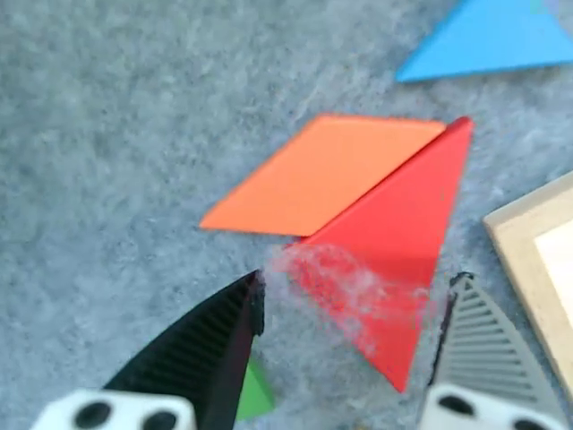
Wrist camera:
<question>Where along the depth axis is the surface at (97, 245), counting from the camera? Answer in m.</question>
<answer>0.134m</answer>
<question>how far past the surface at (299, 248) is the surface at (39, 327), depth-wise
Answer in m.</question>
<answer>0.030m</answer>
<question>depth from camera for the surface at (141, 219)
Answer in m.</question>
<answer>0.130m</answer>
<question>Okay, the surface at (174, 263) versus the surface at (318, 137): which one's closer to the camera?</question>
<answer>the surface at (318, 137)</answer>
